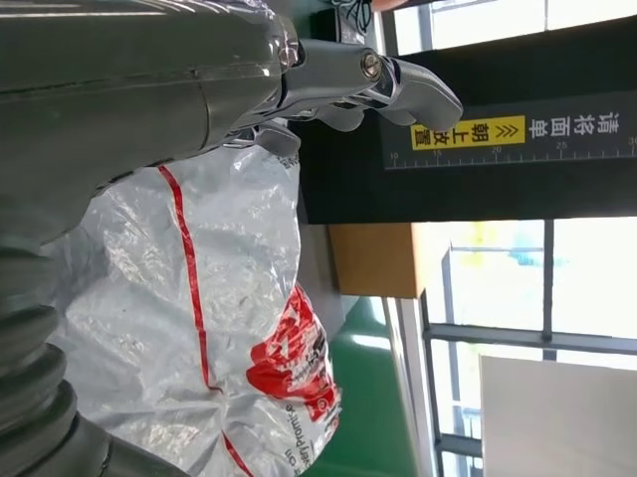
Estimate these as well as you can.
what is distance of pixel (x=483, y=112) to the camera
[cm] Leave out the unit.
32.0
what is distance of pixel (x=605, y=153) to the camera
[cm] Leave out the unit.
29.5
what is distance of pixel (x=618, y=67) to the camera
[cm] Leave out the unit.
27.3
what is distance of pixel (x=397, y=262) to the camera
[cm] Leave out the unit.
49.9
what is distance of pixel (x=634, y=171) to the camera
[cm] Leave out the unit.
29.1
